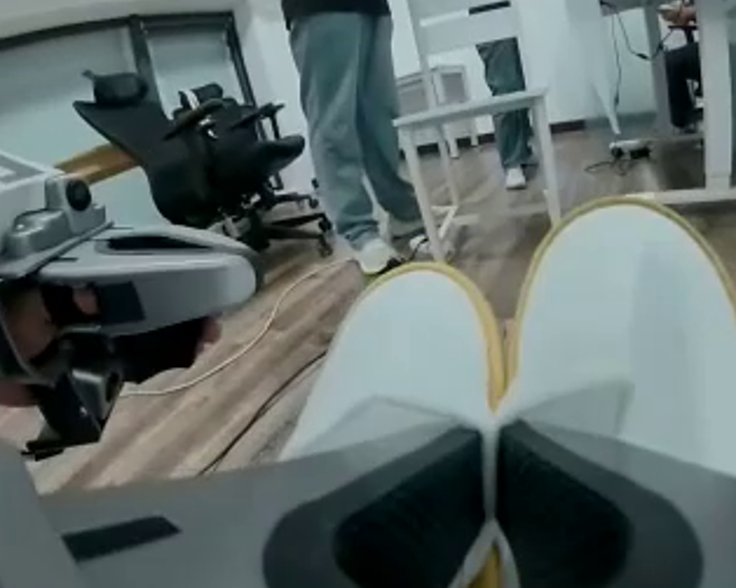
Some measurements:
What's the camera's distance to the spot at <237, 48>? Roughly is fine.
Estimated at 270cm.
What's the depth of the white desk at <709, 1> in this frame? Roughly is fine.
I'd say 38cm.
